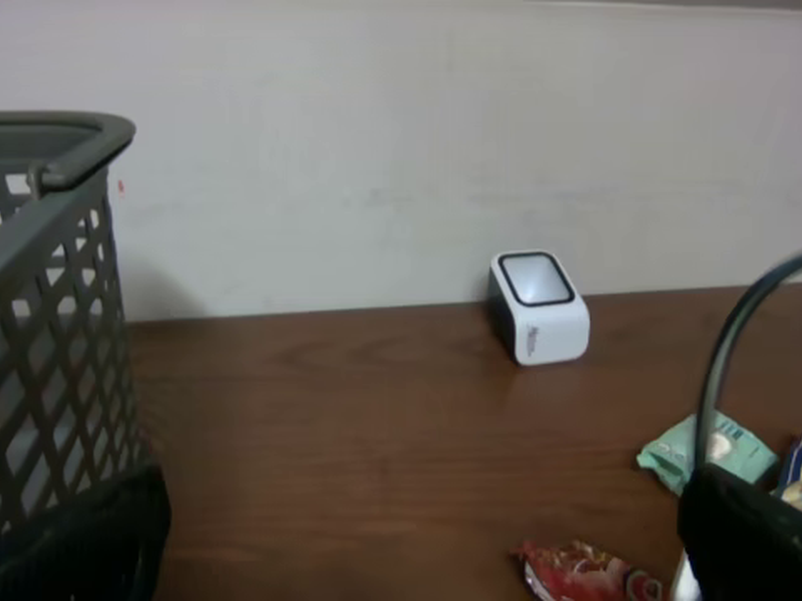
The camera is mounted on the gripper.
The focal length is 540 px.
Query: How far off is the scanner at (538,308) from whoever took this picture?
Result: 560 millimeters
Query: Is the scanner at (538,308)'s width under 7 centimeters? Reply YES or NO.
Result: NO
